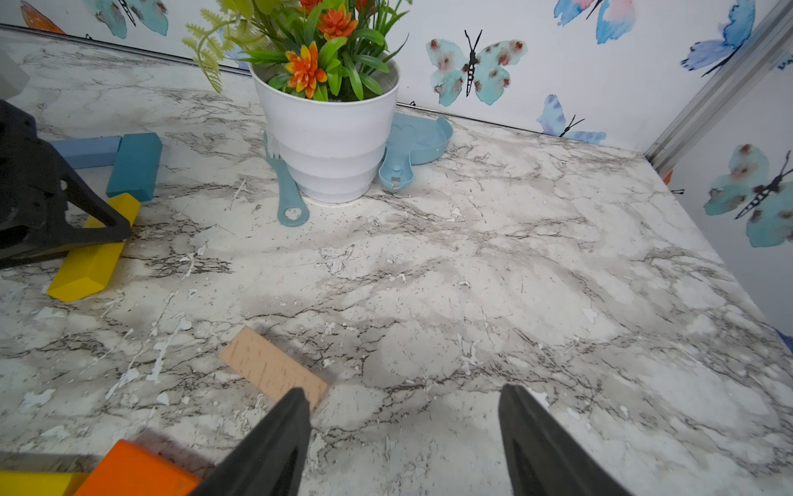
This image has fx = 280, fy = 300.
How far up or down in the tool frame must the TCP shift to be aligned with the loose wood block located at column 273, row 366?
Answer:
It's 66 mm down in the gripper's frame.
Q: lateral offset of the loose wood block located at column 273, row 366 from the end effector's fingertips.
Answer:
It comes to 87 mm to the left.
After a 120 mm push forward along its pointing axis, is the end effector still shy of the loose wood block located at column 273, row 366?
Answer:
no
